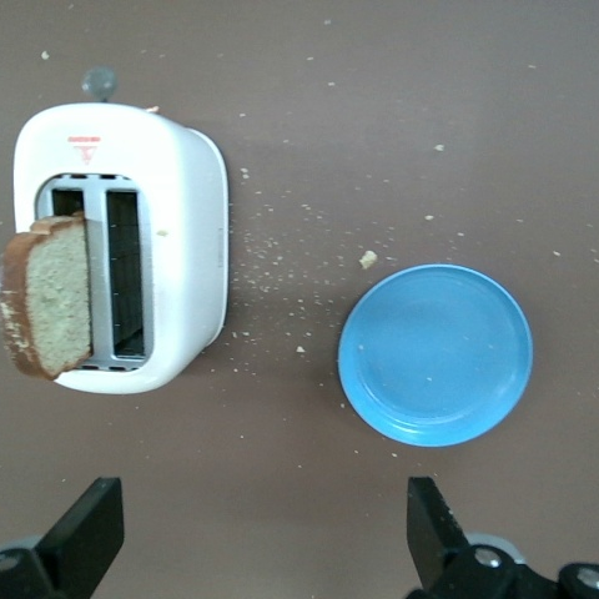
Input: What lateral and vertical jog brings the TCP onto the line toward the toaster at x=182, y=225? Answer in a sentence.
Output: Adjust 75mm left and 104mm up.
Input: Which direction, left or right, aligns the end effector with the blue plate at x=437, y=353? Answer in a sentence.
Output: Pretty sure it's right.
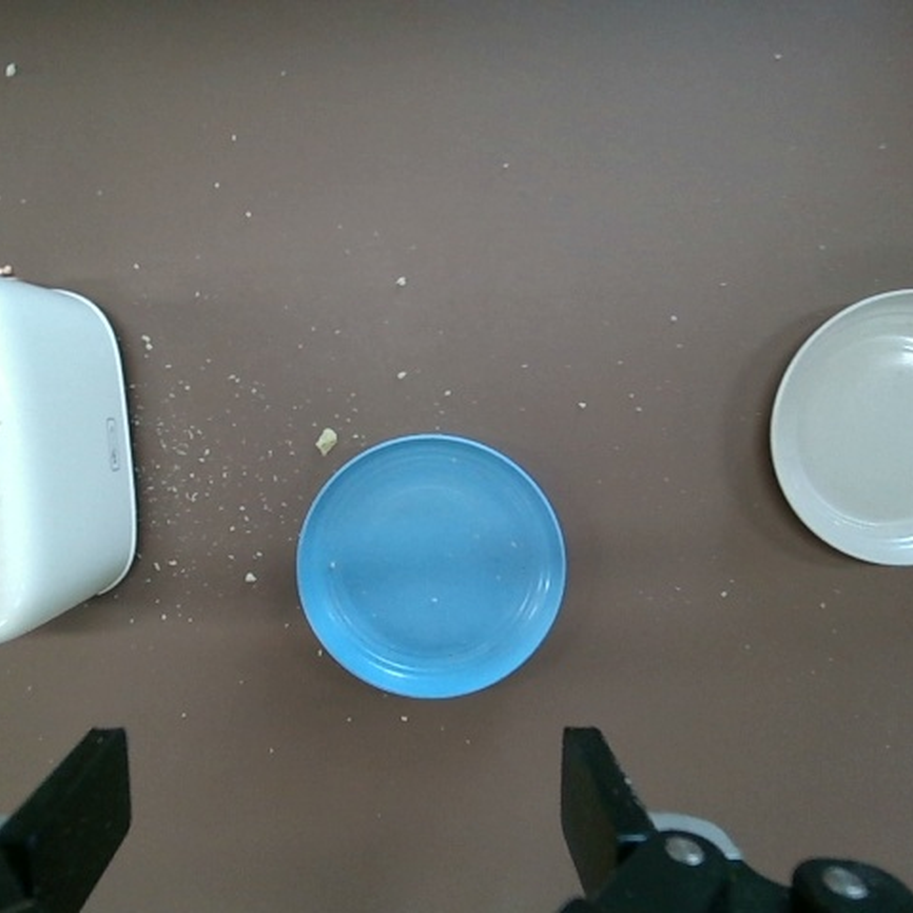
Input: What lateral and vertical jog brings the TCP onto the line toward the white toaster at x=37, y=440? Answer in a sentence.
Output: Adjust 196mm left and 53mm up.
Input: Which direction, left or right, aligns the end effector with the blue plate at x=434, y=562? Answer in a sentence.
Output: Pretty sure it's right.
